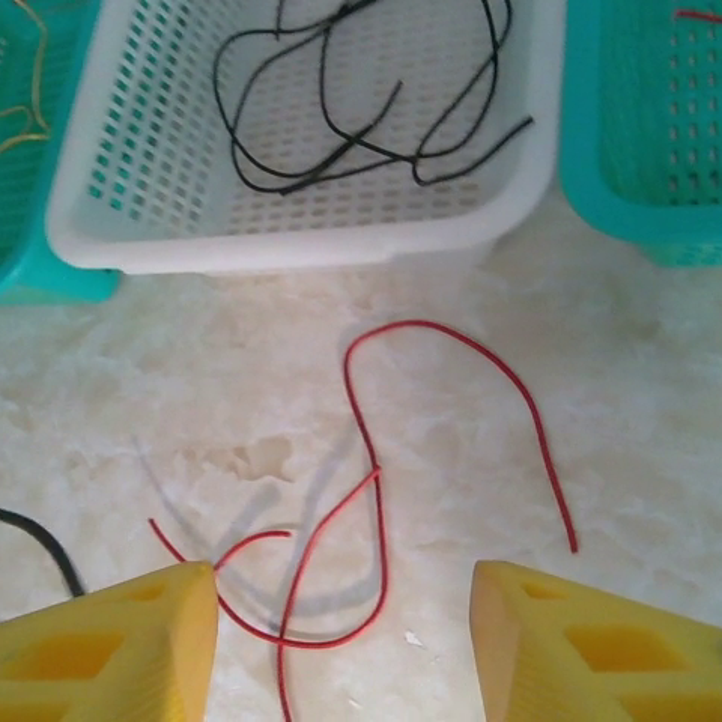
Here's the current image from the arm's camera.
(1) Give me the fingertip distance to the teal basket at 686,128. Report lengths in centimetres. Roughly is fine.
Solution: 33
(2) how far to the white basket at 148,199 from the fingertips
Report lengths in centimetres. Roughly is fine.
Solution: 33
